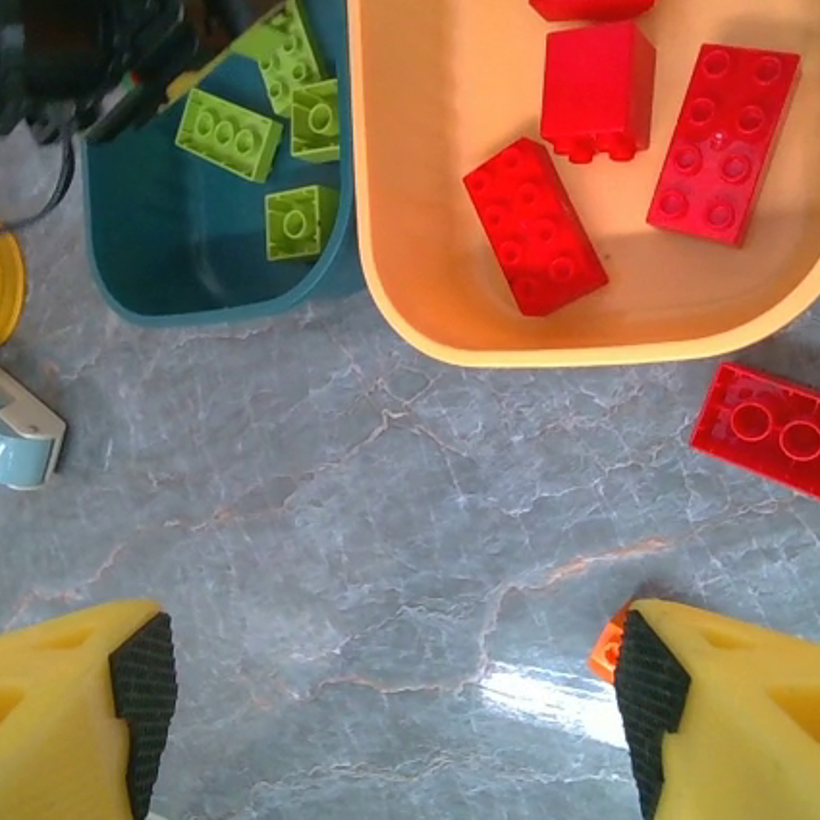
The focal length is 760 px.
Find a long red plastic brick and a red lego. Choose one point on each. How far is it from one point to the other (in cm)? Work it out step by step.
Long red plastic brick: at (738, 97), depth ~ 25.1 cm
Red lego: at (811, 442), depth ~ 24.2 cm
Gap across the image ~ 11.6 cm
Depth gap = 25.1 - 24.2 = 0.9 cm
Distance = sqrt(gap across the image**2 + depth gap**2) = sqrt(11.6**2 + 0.9**2) = 11.6 cm
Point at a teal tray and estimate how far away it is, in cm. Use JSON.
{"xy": [176, 222], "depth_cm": 41.4}
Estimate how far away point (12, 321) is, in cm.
51.9
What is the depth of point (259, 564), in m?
0.401
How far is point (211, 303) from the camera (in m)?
0.397
